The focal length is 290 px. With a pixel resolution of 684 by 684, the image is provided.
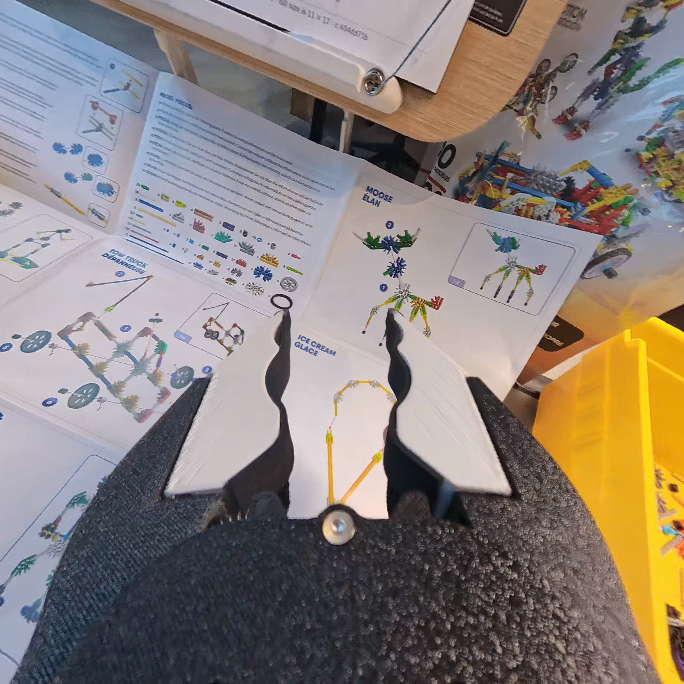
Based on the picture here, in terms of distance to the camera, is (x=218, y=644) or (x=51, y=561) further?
(x=51, y=561)

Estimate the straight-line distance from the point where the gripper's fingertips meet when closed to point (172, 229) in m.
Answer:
0.210

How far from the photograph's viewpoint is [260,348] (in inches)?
4.14

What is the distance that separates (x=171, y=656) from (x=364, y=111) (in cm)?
24.1

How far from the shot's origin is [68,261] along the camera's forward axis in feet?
0.778

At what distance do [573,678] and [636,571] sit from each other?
0.122m

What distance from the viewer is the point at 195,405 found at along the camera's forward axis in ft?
0.268

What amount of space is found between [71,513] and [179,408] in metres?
0.143

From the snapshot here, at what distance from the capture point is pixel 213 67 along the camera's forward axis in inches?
80.05

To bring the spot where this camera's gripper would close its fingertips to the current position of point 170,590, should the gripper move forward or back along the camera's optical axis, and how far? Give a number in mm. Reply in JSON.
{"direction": "back", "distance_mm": 109}

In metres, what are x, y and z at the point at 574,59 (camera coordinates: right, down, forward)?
(0.151, -0.183, 0.186)

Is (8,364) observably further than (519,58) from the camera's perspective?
Yes

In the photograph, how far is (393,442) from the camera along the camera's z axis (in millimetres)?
72

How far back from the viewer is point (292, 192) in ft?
0.807

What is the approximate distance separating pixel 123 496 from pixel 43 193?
346 millimetres

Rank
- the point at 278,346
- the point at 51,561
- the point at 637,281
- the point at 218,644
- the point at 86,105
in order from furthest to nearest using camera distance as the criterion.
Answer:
the point at 86,105 → the point at 637,281 → the point at 51,561 → the point at 278,346 → the point at 218,644

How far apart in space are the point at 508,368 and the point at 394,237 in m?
0.144

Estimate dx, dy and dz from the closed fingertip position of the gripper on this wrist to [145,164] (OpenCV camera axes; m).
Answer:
(-0.172, -0.141, 0.098)

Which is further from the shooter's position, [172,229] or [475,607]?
[172,229]

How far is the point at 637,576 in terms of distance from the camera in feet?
0.363

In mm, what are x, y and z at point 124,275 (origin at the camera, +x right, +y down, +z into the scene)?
(-183, -56, 242)

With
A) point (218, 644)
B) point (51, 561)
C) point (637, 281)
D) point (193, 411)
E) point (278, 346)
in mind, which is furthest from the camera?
point (637, 281)

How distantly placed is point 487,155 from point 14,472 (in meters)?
0.389

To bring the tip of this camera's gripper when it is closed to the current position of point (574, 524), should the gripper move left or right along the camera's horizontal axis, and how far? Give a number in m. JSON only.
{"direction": "right", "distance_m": 0.045}

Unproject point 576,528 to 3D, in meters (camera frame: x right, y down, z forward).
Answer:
(0.045, 0.036, 0.055)

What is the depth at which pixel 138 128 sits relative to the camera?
0.245 meters

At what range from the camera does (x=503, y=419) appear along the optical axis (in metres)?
0.078
